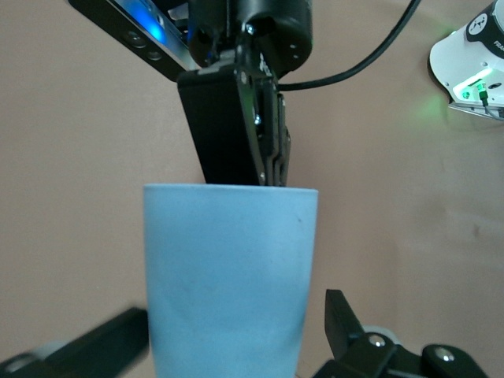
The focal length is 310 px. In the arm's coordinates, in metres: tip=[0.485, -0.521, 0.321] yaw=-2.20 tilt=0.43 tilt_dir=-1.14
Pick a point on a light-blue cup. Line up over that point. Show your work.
Light-blue cup: pixel (230, 247)
Where the gripper would land: (235, 307)
Offset right in the picture ≈ -0.012 m
Offset up in the picture ≈ 0.026 m
Picture right, in the arm's axes = (cos(yaw), sin(yaw)) = (cos(-2.20), sin(-2.20)) = (-0.589, -0.808)
Picture up, in the arm's axes = (-sin(yaw), cos(yaw)) = (0.808, -0.589)
Move = offset right × picture right + offset up × picture up = -0.012 × (-0.589, -0.808) + 0.026 × (0.808, -0.589) = (0.028, -0.006) m
Goal = tip + move = (0.485, -0.521) + (0.028, -0.006) = (0.513, -0.527) m
Length of the move = √(0.028² + (-0.006)²) = 0.029 m
Lined up before the move (within 0.02 m)? 0.029 ≥ 0.02, so no
